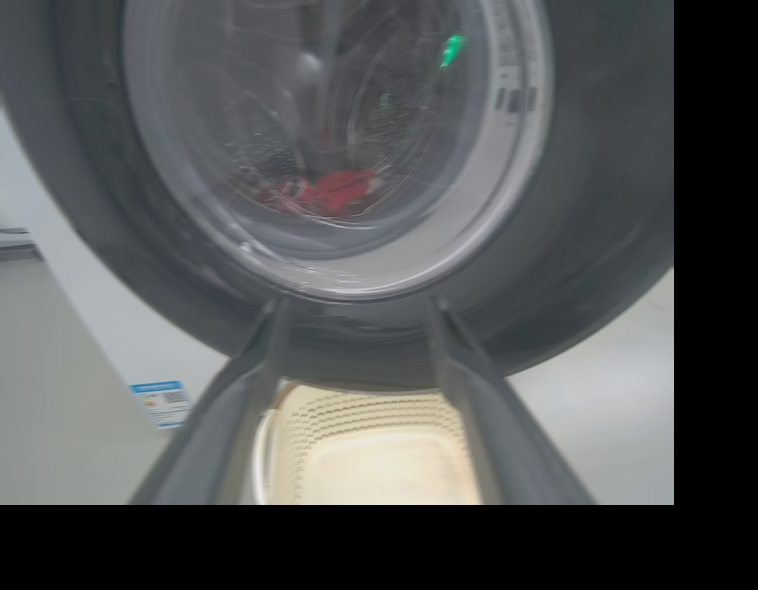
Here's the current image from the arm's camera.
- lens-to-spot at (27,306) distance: 77.5 centimeters
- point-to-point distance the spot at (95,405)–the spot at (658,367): 98.9 centimeters
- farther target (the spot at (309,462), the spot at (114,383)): the spot at (114,383)
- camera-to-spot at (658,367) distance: 56.3 centimeters
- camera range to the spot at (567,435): 48.1 centimeters
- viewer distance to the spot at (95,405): 56.7 centimeters
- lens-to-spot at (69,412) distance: 55.8 centimeters
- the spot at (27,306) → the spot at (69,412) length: 36.6 centimeters
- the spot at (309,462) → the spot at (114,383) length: 38.7 centimeters
